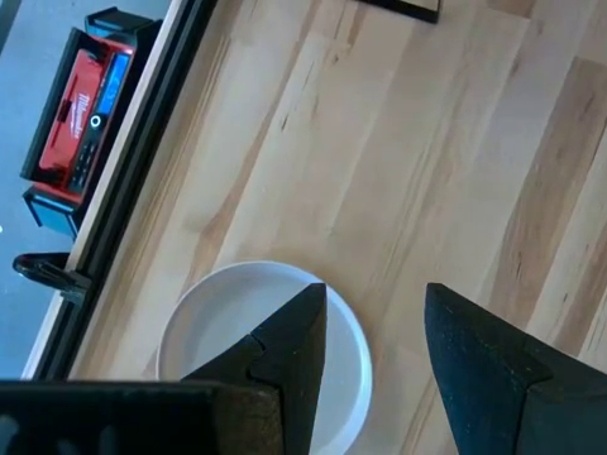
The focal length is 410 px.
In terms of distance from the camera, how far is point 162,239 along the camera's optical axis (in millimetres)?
396

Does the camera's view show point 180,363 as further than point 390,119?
Yes

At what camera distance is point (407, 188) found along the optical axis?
34.4cm

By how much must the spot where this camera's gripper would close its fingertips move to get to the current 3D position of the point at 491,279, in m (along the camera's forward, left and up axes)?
(0.215, -0.134, -0.023)

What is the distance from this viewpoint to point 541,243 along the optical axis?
315mm

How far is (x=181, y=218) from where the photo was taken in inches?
15.44

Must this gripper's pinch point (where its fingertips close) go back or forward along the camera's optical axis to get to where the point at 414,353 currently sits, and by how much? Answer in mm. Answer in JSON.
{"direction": "forward", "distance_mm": 226}

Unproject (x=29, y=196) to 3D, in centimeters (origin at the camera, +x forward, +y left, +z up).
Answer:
(96.9, 60.6, 6.9)

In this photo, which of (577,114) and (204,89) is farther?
(204,89)

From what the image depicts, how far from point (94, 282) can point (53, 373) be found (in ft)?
0.307

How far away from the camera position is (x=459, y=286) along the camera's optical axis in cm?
32.9

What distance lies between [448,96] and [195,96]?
0.232 meters

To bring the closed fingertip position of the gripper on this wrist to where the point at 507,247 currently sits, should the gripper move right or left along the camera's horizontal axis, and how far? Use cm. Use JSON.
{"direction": "right", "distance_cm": 14.7}

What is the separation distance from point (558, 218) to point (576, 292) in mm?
61

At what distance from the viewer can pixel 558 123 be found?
1.040ft

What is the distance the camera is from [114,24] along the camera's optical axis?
0.960 m

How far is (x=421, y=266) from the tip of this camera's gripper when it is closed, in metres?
0.243

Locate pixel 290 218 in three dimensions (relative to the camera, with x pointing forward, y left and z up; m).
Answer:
(0.367, 0.011, 0.008)

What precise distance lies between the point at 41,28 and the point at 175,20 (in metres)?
1.491

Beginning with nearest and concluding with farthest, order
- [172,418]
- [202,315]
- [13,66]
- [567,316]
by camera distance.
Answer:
[172,418]
[567,316]
[202,315]
[13,66]

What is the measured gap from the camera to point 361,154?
0.355 m

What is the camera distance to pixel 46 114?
3.111ft

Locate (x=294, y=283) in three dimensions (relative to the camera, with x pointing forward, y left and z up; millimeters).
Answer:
(358, 7, -49)

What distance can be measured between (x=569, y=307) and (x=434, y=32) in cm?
25.8

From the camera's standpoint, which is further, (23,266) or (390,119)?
(23,266)

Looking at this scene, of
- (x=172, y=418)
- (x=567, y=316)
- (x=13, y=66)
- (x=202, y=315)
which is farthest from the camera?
(x=13, y=66)

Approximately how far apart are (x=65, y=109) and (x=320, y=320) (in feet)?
3.549
